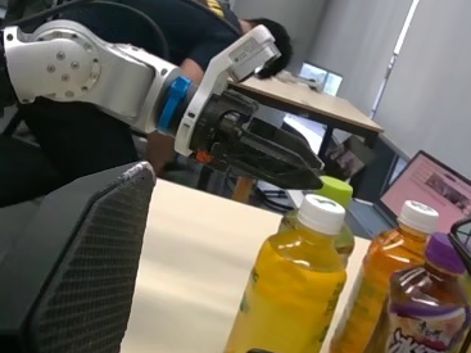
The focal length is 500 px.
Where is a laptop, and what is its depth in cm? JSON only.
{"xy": [424, 180], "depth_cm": 132.2}
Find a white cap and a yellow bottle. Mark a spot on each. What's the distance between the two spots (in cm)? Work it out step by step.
White cap: at (321, 215), depth ≈ 32.4 cm
Yellow bottle: at (295, 283), depth ≈ 31.9 cm
Difference in the image plane ≈ 4.5 cm
Depth difference = 32.4 - 31.9 = 0.5 cm
Total distance = sqrt(difference in the image plane^2 + depth difference^2) = sqrt(4.5^2 + 0.5^2) = 4.5 cm
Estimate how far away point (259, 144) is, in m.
0.37
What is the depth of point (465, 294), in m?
0.34
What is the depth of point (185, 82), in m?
0.39
